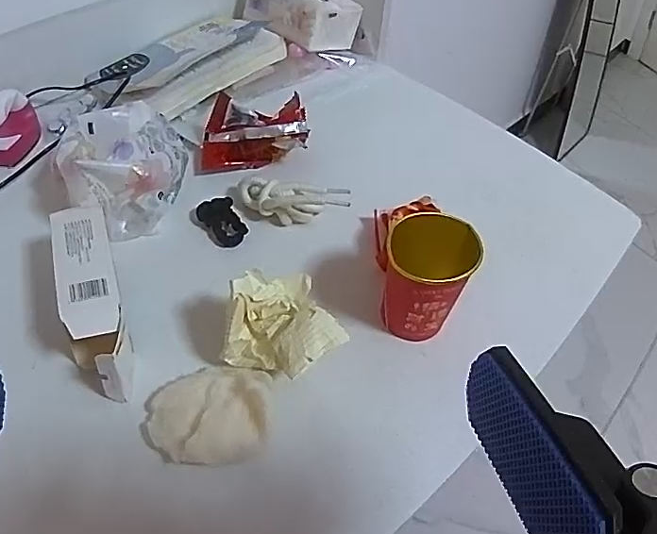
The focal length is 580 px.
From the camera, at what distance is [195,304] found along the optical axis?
44.5 centimetres

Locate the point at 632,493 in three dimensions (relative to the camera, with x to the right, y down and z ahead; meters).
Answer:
(0.047, 0.035, 0.075)

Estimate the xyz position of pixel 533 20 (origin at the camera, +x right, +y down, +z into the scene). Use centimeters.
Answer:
(66.8, -74.0, 161.9)

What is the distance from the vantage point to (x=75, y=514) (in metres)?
0.316

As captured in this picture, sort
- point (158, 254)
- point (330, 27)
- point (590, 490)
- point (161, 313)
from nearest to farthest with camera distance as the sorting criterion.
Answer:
point (590, 490) → point (161, 313) → point (158, 254) → point (330, 27)

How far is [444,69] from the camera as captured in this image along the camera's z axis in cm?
135.2

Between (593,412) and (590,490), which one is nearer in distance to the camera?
(590,490)

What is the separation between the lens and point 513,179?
601 mm

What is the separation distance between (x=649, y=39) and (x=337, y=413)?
3.135 m

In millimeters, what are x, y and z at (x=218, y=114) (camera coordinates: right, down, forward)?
(-108, -151, 555)

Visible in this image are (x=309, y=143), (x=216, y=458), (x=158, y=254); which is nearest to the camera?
(x=216, y=458)

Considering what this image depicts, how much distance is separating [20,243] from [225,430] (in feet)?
0.865

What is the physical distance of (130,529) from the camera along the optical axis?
12.50 inches

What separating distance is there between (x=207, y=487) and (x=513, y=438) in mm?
291

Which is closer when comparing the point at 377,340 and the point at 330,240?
the point at 377,340

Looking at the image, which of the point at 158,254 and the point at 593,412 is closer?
the point at 158,254

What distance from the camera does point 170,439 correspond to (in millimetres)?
352

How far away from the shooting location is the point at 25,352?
390 mm

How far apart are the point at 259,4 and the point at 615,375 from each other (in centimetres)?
123.2

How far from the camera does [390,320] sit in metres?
0.441

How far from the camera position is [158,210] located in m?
0.493

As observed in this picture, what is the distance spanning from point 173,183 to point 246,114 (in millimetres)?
108

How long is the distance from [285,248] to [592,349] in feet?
3.891
